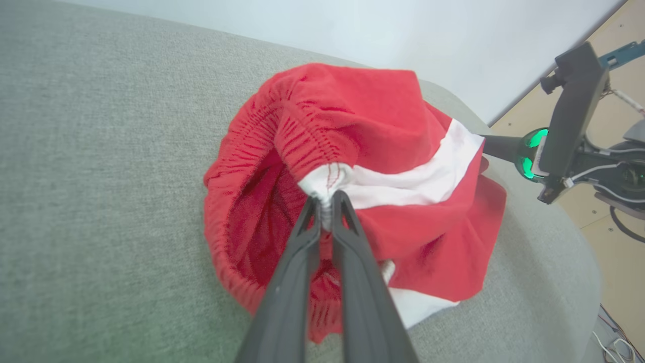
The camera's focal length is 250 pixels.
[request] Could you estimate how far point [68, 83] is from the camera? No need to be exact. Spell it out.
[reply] Fourteen centimetres.
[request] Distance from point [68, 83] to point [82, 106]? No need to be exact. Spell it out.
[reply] Two centimetres.
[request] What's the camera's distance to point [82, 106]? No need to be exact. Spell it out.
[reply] Thirteen centimetres.
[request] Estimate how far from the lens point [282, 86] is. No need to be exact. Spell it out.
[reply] Twelve centimetres.
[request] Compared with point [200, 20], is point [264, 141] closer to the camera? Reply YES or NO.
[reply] YES.
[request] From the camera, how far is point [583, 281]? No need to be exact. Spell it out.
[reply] Thirty-one centimetres.
